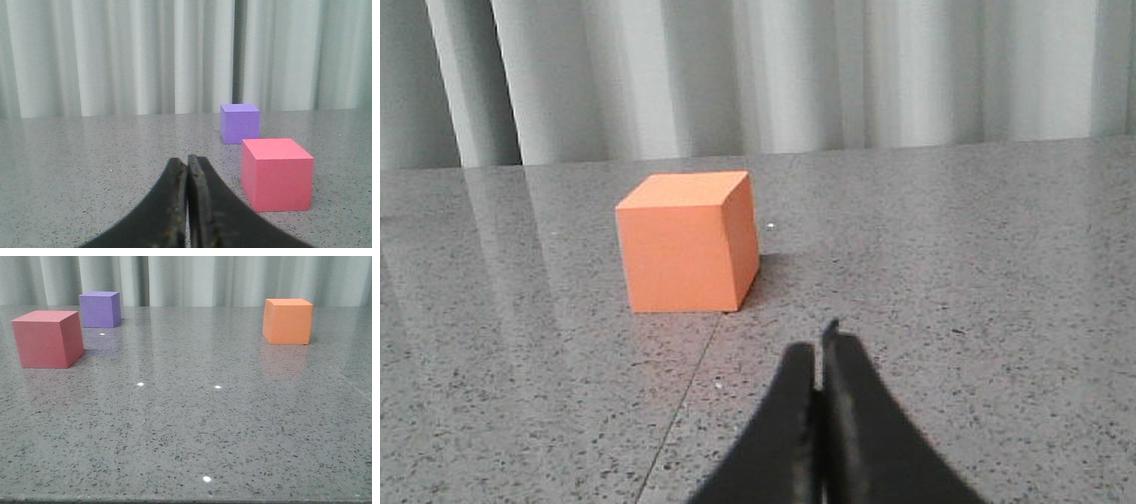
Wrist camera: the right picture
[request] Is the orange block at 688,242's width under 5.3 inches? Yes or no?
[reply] yes
